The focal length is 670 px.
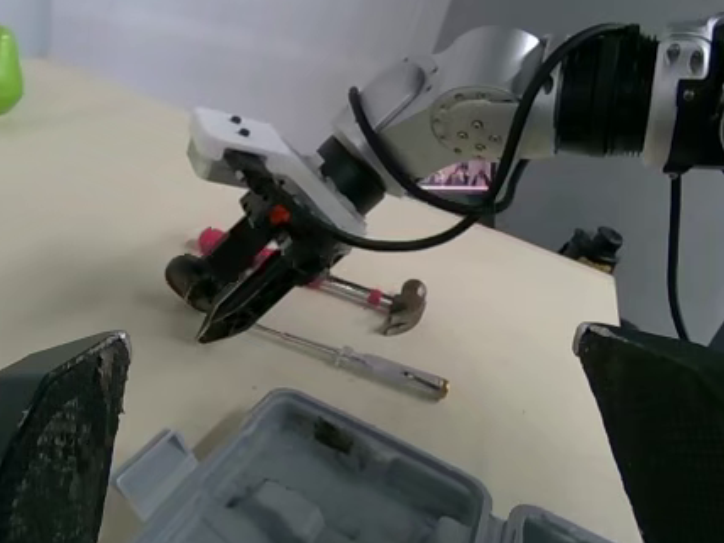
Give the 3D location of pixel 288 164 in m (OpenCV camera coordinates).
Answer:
(-0.038, -0.055, 0.345)

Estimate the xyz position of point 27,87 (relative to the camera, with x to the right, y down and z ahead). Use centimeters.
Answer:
(-38.4, -21.3, 73.5)

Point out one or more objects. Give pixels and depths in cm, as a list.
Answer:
- hammer [393, 301]: 47.8 cm

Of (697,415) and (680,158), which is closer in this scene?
(697,415)

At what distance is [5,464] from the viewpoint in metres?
0.06

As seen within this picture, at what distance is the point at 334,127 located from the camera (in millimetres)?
382

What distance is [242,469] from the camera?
28.1 centimetres

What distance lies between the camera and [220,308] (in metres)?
0.37

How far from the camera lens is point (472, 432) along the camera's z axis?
379mm

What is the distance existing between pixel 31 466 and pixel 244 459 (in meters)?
0.23

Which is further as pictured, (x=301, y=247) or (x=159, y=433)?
(x=301, y=247)

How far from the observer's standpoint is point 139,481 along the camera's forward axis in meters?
0.25

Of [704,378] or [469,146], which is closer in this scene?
[704,378]

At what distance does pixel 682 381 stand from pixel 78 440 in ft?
0.24

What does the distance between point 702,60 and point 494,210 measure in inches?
4.55

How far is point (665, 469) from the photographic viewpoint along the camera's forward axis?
0.08 metres

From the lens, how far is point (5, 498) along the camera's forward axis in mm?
58

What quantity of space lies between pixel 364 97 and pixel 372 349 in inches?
6.15
